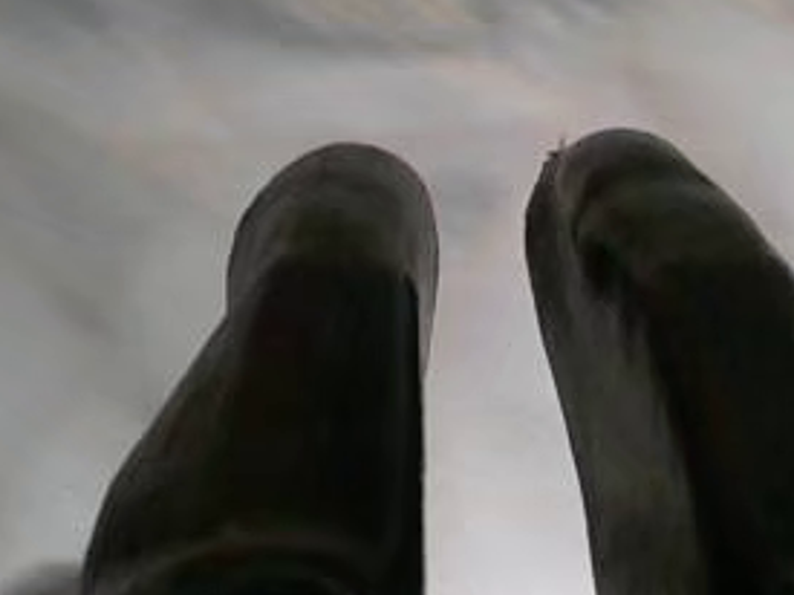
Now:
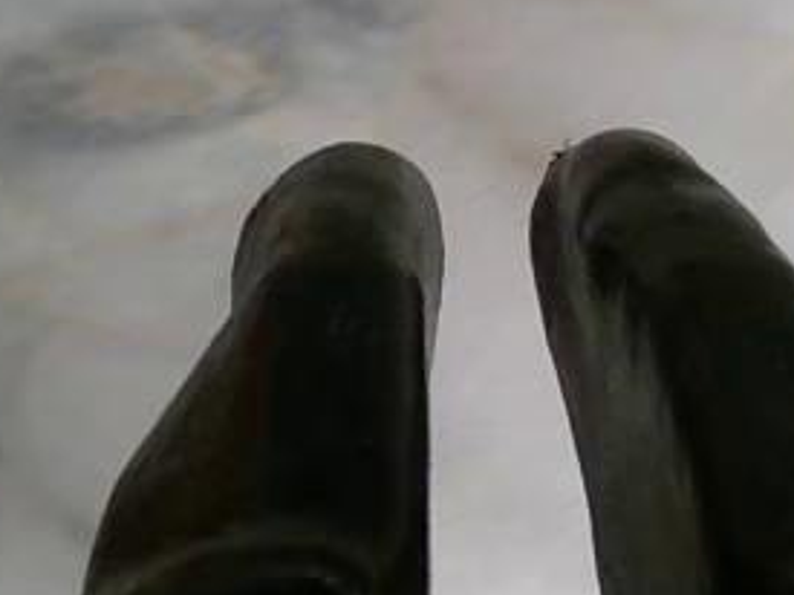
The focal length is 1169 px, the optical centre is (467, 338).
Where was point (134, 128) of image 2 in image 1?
[322, 36]
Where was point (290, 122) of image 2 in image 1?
[479, 74]
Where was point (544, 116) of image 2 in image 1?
[731, 138]
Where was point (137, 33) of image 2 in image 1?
out of view
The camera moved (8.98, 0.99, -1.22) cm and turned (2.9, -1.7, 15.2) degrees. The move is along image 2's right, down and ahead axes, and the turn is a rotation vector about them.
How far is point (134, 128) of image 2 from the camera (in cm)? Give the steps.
Same point in image 1: (322, 36)
Lens distortion: small
Corrected for the turn = (322, 36) rotated by (-2.9, 1.7, -15.2) degrees = (293, 142)
Shift in x = 293 − 134 = 159 px
Pixels from centre = 293 − 467 = -174 px
Depth = (focal length × move right − pixels from centre × move ahead) ÷ shift = (1169 × 8.98 − (-174) × (-1.22)) ÷ 159 = (10497.62 − 212.28) ÷ 159 = 10285.34 ÷ 159 = 64.7 cm
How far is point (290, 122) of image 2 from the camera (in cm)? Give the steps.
Same point in image 1: (479, 74)
Lens distortion: small
Corrected for the turn = (479, 74) rotated by (-2.9, 1.7, -15.2) degrees = (452, 136)
Shift in x = 452 − 290 = 162 px
Pixels from centre = 452 − 467 = -15 px
Depth = (focal length × move right − pixels from centre × move ahead) ÷ shift = (1169 × 8.98 − (-15) × (-1.22)) ÷ 162 = (10497.62 − 18.3) ÷ 162 = 10479.32 ÷ 162 = 64.7 cm
